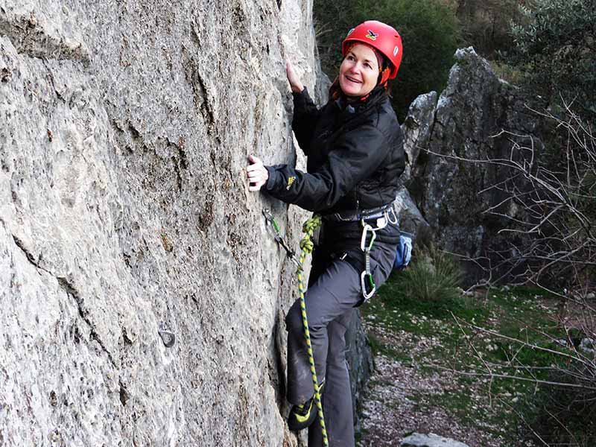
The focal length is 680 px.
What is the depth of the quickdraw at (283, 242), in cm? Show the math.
Opposite edges: (263, 210), (299, 267)
Real span ≈ 35.0 cm
Span in the image = sqrt((299 - 263)^2 + (267 - 210)^2) = 67 px
Distance from the camera = focal length * real span / span in the image = 680 * 35.0 / 67 = 355.2 cm
